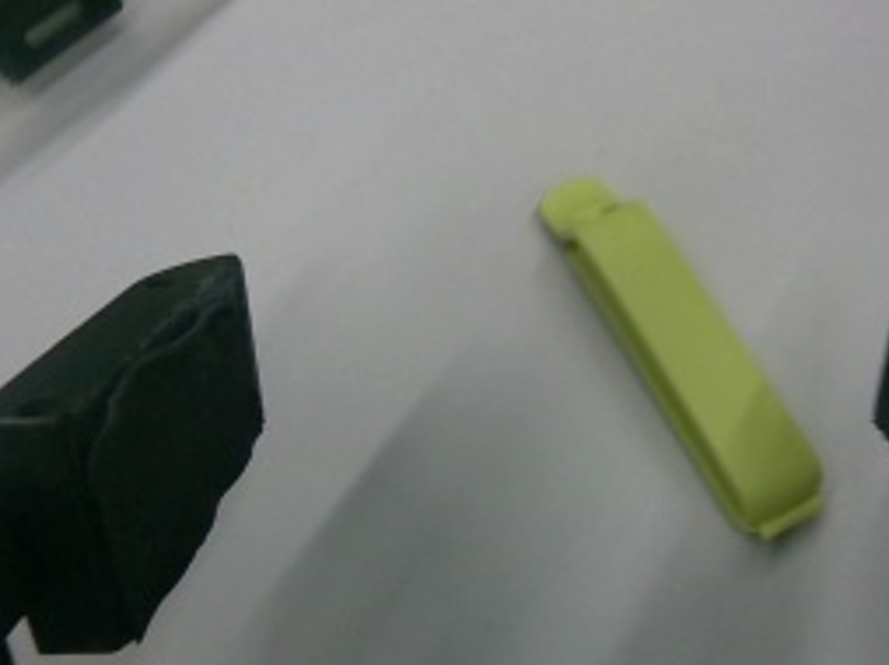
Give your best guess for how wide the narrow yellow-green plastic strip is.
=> 1.4cm
